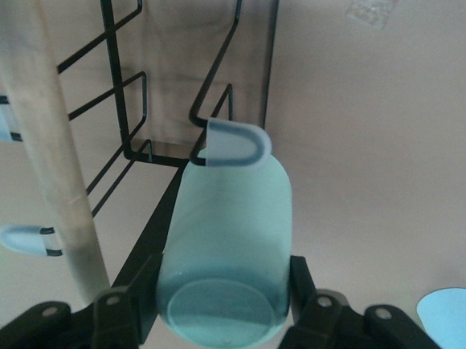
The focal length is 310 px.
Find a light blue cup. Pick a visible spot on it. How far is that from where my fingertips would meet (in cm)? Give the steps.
Where the fingertips would meet: at (229, 270), depth ≈ 16.4 cm
Light blue cup: at (224, 296), depth ≈ 12.4 cm
Forward = object depth − fingertip depth = 12.4 − 16.4 = -4.0 cm
Right of the fingertips ≈ 0.1 cm
Down from the fingertips ≈ -0.4 cm
Total distance = √(forward² + right² + down²) = √((-4.0)² + 0.1² + (-0.4)²) = 4.0 cm
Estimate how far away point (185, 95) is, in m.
0.270
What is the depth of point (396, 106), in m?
0.254
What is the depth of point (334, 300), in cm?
11.3
